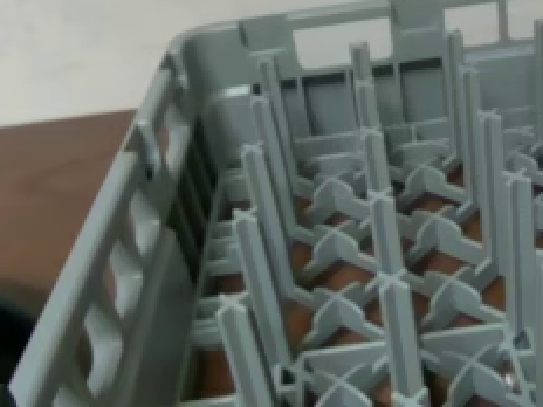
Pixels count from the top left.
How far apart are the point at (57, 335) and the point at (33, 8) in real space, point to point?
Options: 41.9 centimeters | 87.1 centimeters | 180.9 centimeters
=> 41.9 centimeters
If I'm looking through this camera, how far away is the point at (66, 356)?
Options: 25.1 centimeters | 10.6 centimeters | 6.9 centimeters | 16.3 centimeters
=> 25.1 centimeters
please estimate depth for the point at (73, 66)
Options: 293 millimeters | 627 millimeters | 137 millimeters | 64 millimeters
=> 627 millimeters
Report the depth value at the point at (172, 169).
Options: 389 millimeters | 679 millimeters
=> 389 millimeters
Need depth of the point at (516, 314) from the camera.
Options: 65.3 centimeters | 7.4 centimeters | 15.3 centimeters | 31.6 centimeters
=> 31.6 centimeters
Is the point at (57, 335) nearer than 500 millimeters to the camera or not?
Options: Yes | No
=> Yes
